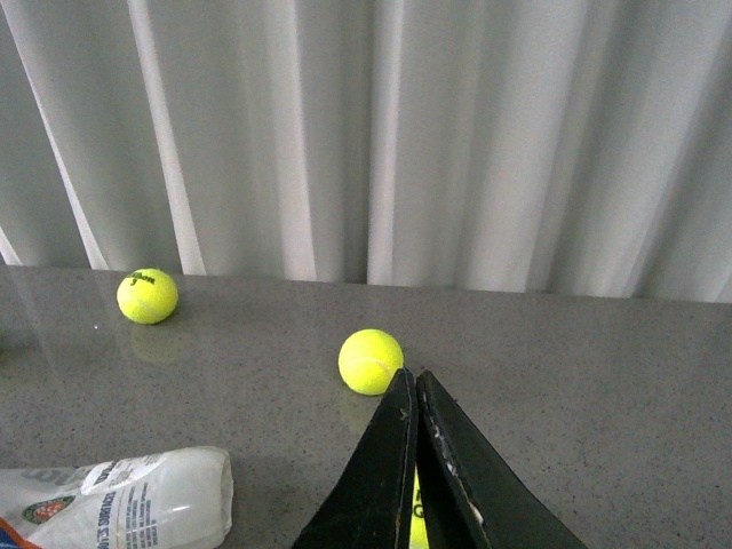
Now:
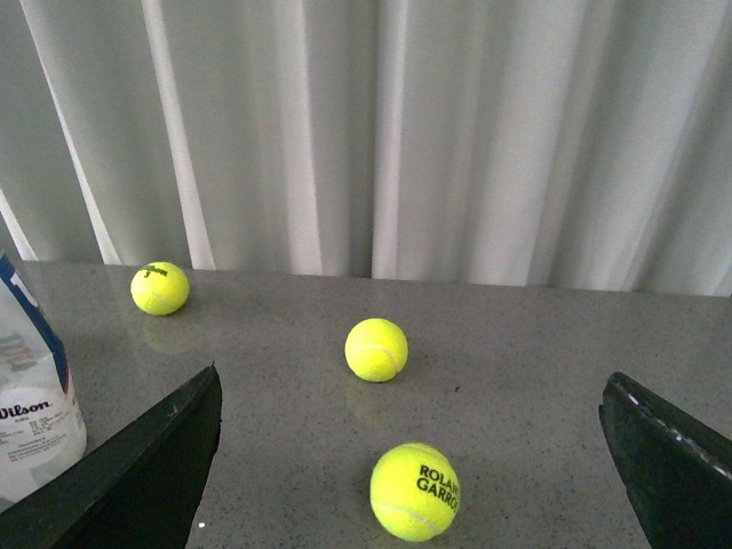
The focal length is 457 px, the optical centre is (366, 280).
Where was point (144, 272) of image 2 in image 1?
[131, 280]
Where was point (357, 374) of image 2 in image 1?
[351, 387]
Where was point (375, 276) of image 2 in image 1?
[371, 281]
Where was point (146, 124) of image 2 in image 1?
[134, 125]
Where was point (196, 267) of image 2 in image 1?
[186, 272]
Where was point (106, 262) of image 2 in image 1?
[93, 267]
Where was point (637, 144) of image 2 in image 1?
[639, 148]
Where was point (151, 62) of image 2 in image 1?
[137, 61]
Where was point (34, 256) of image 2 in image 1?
[18, 261]
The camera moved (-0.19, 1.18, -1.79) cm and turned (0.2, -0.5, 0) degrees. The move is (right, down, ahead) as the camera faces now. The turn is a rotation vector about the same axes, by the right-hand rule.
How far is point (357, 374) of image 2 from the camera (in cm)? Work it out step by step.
Match in image 1: (351, 387)
Lens distortion: small
With the camera's turn undone = (351, 387) rotated by (-0.2, 0.5, 0) degrees = (355, 389)
Parallax in y = 389 - 374 = 15 px
Pixels from centre = 389 - 280 = 109 px
Depth = (focal length * move down - pixels from centre * move ahead) / parallax = (457 * 1.18 - 109 * (-1.79)) / 15 = (539.26 - (-195.11)) / 15 = 734.37 / 15 = 49.0 cm
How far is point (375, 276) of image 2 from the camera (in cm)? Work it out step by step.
Match in image 1: (371, 281)
Lens distortion: small
With the camera's turn undone = (371, 281) rotated by (-0.2, 0.5, 0) degrees = (375, 283)
Parallax in y = 283 - 276 = 7 px, too small to triangulate
Depth by eye: about 72.0 cm
